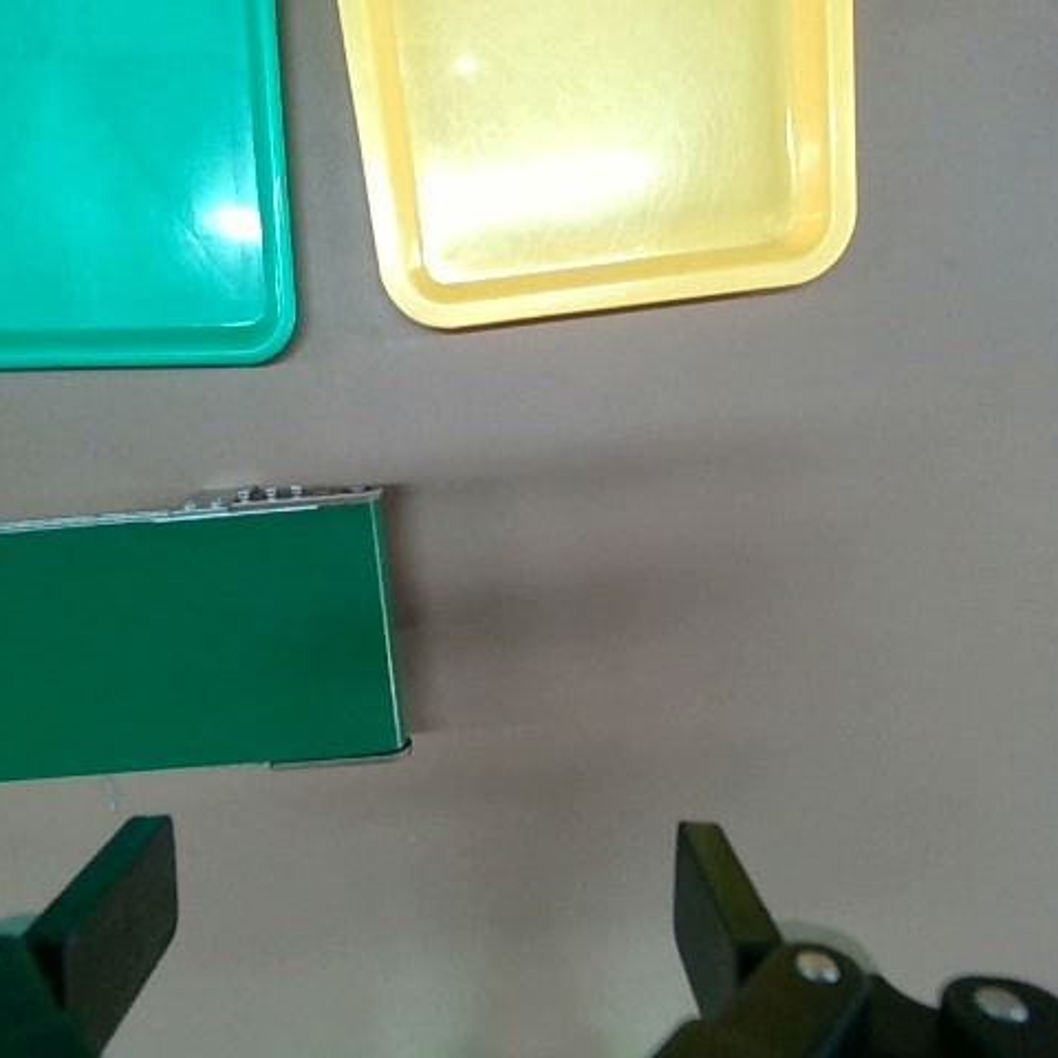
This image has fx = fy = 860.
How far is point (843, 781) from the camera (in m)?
0.581
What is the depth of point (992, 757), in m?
0.577
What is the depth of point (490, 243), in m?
0.493
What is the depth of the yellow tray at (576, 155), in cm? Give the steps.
Physical size ≈ 26.7 cm
Opposite edges: (364, 164), (854, 164)
Apparent size = 854 - 364 = 490 px
Distance from the camera = focal length × physical size / apparent size = 860 × 26.7 / 490 = 46.9 cm
